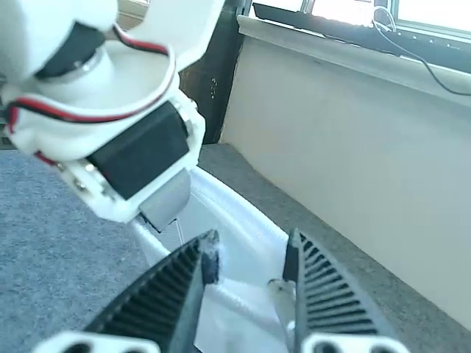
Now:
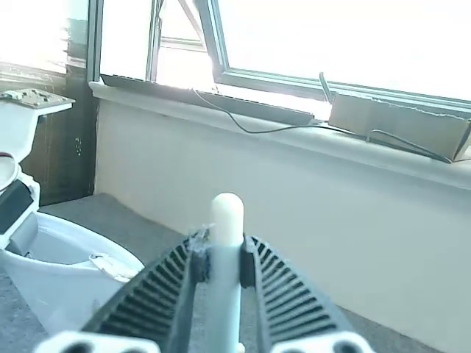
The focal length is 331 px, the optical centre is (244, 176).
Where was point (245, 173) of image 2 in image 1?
[419, 153]
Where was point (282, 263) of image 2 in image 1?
on the gripper
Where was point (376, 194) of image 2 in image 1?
out of view
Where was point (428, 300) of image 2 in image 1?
out of view
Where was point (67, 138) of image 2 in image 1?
[204, 77]
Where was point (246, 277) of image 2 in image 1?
on the gripper
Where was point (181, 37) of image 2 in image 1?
out of view
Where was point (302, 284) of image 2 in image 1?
on the gripper
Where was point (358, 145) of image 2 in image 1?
out of view
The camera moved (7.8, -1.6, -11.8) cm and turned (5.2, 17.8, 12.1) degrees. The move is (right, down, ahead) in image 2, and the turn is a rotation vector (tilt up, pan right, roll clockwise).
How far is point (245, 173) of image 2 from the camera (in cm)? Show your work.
Same point in image 1: (419, 153)
Lens distortion: small
Corrected for the turn = (419, 153) rotated by (-5.2, -17.8, -12.1) degrees = (298, 162)
Disparity in x = 298 - 245 = 53 px
Pixels from centre = 298 - 244 = 54 px
Depth = (focal length × move right - pixels from centre × move ahead) / disparity = (331 × 7.8 - 54 × (-11.8)) / 53 = (2581.8 - (-637.2)) / 53 = 3219 / 53 = 60.7 cm
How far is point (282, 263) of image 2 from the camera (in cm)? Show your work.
Same point in image 1: it moves with the camera, so can't triangulate
Estimated depth ≈ 11.1 cm
